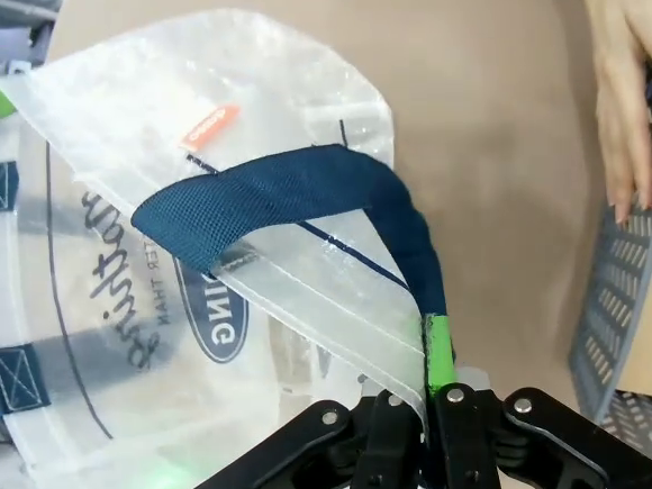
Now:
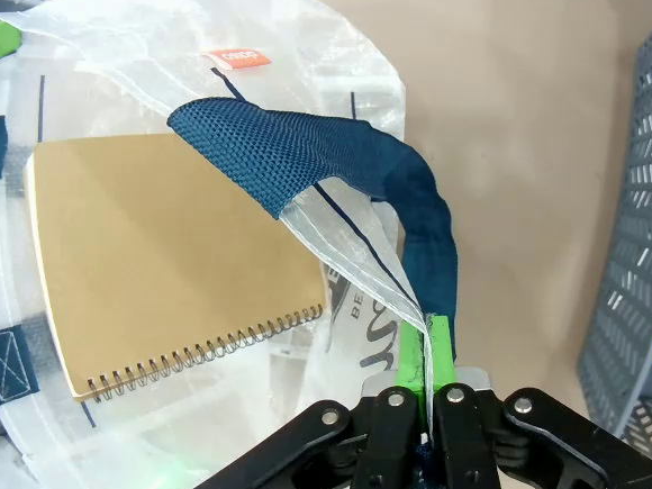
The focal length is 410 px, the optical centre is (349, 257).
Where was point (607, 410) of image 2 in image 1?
[594, 396]
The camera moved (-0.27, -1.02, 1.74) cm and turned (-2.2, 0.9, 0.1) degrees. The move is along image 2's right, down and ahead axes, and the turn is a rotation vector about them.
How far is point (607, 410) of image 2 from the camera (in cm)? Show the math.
Same point in image 1: (594, 396)
Lens distortion: too large to triangulate
Depth ~ 15.4 cm
